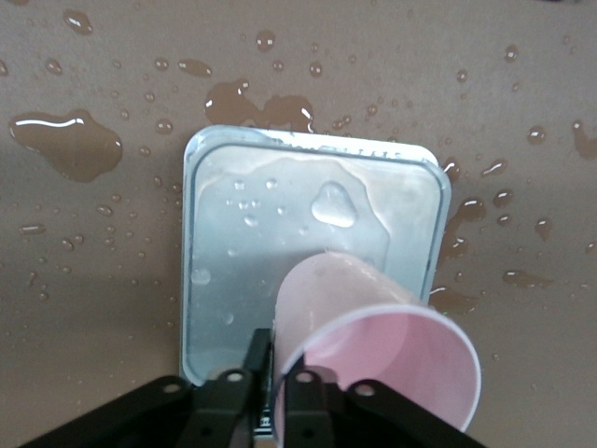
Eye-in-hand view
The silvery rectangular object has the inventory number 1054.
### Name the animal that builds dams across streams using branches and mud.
The beaver

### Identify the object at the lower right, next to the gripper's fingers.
It is a pink cup.

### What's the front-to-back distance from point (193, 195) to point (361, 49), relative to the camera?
1 inch

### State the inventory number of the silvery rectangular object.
Its inventory number is 1054.

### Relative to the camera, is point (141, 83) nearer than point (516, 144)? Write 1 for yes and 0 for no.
1

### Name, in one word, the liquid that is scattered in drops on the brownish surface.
Water

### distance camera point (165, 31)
8 inches

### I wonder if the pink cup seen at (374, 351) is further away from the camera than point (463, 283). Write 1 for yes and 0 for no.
0

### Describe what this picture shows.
A black gripper is at a pink cup, which is in front of a silvery rectangular object on a wet, brownish surface dotted with water drops.

